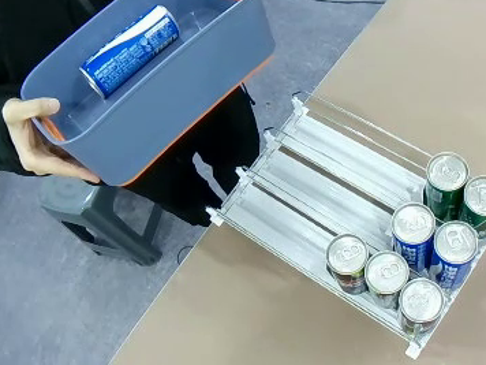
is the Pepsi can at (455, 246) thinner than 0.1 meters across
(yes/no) yes
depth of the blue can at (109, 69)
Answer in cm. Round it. about 56 centimeters
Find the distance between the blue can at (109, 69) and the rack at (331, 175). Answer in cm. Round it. about 36 centimeters
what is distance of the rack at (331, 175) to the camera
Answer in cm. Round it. about 75 centimeters
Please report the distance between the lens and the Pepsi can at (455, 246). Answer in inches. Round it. about 21 inches
